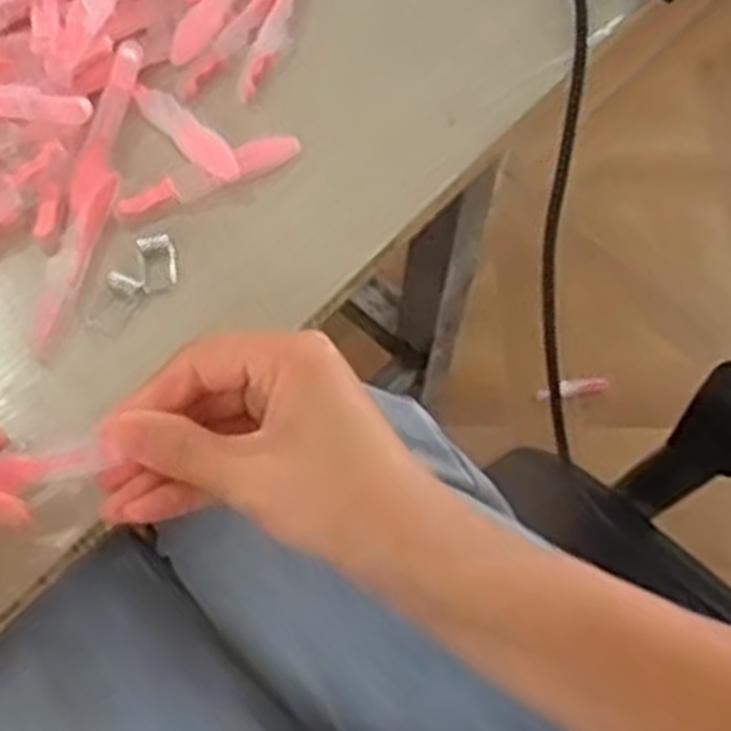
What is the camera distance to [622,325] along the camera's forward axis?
1215mm

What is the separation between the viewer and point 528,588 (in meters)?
0.350

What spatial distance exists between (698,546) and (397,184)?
838 mm

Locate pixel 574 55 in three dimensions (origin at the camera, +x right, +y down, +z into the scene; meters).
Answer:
(0.087, -0.131, 0.440)

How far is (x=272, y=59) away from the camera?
0.439 meters

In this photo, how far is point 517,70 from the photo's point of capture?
1.452ft

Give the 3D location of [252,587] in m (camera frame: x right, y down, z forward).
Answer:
(-0.045, 0.084, 0.421)

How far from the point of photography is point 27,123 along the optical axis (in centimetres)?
40.3

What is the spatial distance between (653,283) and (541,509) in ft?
1.945

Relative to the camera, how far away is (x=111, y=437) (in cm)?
35.2

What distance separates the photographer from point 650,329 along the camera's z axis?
121.1cm

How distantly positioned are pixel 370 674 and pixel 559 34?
0.272 meters

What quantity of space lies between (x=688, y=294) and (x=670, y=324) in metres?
0.045

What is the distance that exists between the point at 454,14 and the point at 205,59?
0.114m

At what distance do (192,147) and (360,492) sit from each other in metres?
0.161

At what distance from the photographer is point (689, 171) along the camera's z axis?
1292 mm

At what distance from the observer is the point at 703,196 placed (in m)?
1.284

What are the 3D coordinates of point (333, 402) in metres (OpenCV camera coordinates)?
(-0.011, 0.011, 0.341)
